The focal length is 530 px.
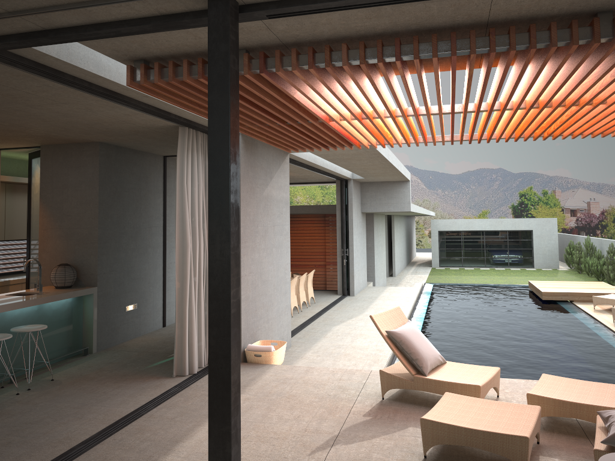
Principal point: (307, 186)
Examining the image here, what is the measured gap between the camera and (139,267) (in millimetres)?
8446

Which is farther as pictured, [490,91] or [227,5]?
[490,91]

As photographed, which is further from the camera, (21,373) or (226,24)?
(21,373)

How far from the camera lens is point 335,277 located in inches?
763

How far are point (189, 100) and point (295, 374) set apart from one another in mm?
3574

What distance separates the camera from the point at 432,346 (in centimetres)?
556

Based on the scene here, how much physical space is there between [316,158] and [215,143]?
27.3ft

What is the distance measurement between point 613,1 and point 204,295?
541cm

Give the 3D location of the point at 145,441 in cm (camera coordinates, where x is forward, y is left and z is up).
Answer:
(439, 134, -211)

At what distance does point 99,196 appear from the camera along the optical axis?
7.54 meters

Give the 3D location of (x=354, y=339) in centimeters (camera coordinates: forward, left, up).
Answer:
(939, -82, -272)

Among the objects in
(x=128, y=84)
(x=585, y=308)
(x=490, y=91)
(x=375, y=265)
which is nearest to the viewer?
(x=128, y=84)

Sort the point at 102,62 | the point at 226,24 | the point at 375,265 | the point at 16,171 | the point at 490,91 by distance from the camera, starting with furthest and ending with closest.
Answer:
1. the point at 375,265
2. the point at 16,171
3. the point at 490,91
4. the point at 102,62
5. the point at 226,24

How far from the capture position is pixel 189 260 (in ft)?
20.6

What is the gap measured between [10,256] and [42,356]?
4154 mm

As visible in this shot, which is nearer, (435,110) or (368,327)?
(435,110)

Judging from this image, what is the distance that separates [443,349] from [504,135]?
12.5ft

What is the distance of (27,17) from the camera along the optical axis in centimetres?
300

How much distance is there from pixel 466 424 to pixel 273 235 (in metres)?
4.69

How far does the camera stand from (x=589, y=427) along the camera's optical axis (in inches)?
179

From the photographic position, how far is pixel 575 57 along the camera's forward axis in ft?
11.3

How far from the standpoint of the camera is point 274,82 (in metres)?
3.73

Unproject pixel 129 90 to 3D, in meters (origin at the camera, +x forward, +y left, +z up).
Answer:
(4.67, 1.57, 0.84)
